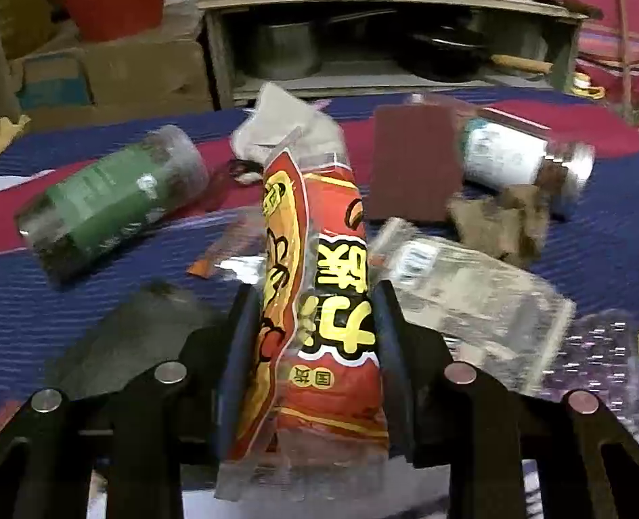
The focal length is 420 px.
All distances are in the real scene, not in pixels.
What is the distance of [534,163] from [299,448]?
0.792ft

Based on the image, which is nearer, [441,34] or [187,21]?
[187,21]

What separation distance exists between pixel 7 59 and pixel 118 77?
0.22m

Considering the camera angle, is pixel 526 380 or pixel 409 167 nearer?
pixel 526 380

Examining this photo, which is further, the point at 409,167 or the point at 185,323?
the point at 409,167

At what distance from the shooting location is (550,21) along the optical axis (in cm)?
66.6

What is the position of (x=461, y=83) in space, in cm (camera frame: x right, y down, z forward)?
(29.4, -34.9, 76.2)

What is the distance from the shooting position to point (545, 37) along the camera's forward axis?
69.9 centimetres

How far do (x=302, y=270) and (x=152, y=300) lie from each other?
8.5 centimetres

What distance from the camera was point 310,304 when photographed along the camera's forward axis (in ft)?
0.37

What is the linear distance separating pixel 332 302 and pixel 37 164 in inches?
13.29

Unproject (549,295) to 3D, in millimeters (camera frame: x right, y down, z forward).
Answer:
(118, 22, 193)

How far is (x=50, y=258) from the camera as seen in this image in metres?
0.21

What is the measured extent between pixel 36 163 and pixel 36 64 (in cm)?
36.4

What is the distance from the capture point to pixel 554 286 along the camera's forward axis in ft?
0.75

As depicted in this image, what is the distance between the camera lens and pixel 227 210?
28.6cm

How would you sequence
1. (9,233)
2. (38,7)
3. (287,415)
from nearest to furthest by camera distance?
(287,415) → (9,233) → (38,7)

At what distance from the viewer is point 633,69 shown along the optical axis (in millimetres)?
1094

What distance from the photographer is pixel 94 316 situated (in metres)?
0.22

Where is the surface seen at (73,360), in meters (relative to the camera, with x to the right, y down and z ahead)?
(-0.106, 0.048, 0.157)

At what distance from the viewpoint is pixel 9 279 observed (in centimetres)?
23.5

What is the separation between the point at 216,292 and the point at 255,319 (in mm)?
134

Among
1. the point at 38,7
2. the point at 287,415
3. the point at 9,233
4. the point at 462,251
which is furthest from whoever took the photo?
the point at 38,7
